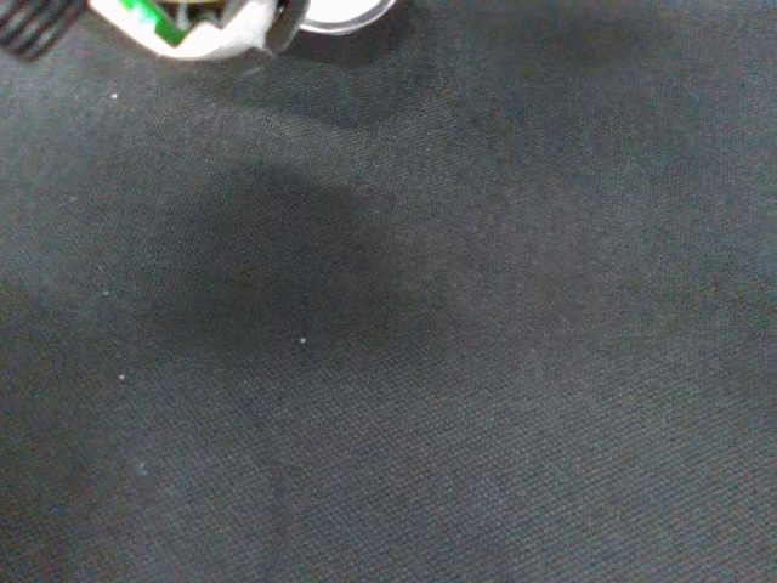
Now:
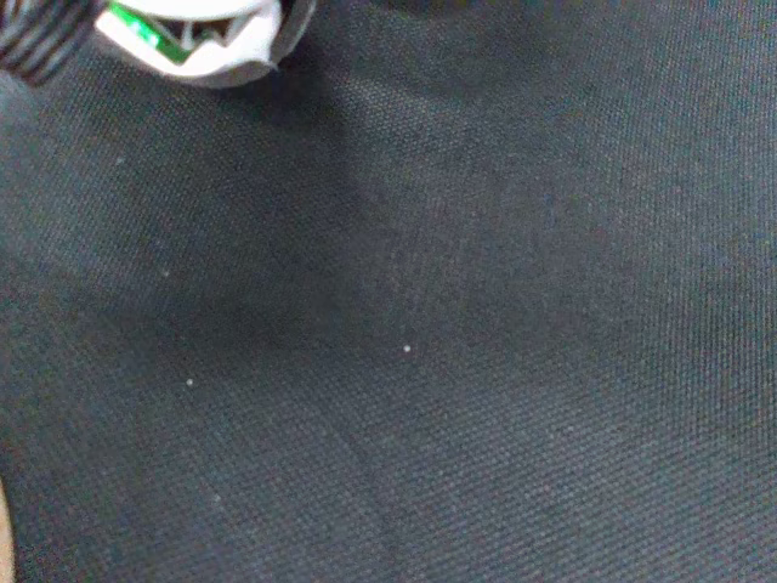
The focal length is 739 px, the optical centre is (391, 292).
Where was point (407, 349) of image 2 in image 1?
[303, 340]
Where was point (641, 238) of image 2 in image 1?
[503, 240]
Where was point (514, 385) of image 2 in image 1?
[389, 365]
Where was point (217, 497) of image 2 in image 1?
[142, 464]
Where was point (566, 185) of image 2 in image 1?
[442, 198]
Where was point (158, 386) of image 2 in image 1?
[96, 379]
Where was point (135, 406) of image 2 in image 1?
[77, 395]
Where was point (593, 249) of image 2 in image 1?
[461, 251]
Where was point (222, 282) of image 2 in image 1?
[151, 292]
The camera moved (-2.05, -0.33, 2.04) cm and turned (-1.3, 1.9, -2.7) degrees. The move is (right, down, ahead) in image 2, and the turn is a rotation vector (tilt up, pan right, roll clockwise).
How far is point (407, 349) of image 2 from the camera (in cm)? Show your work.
Same point in image 1: (303, 340)
Lens distortion: small
With the camera's turn undone = (303, 340) rotated by (1.3, -1.9, 2.7) degrees = (276, 319)
Disparity in x = 276 − 407 = -131 px
Pixels from centre = 276 − 391 = -115 px
Depth = (focal length × move right − pixels from centre × move ahead) ÷ disparity = (739 × (-2.05) − (-115) × 2.04) ÷ (-131) = (-1514.95 − (-234.6)) ÷ (-131) = -1280.35 ÷ (-131) = 9.8 cm
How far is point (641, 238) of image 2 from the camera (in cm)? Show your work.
Same point in image 1: (503, 240)
Lens distortion: small
With the camera's turn undone = (503, 240) rotated by (1.3, -1.9, 2.7) degrees = (481, 228)
Disparity in x = 481 − 641 = -160 px
Pixels from centre = 481 − 391 = 90 px
Depth = (focal length × move right − pixels from centre × move ahead) ÷ disparity = (739 × (-2.05) − 90 × 2.04) ÷ (-160) = (-1514.95 − 183.6) ÷ (-160) = -1698.55 ÷ (-160) = 10.6 cm
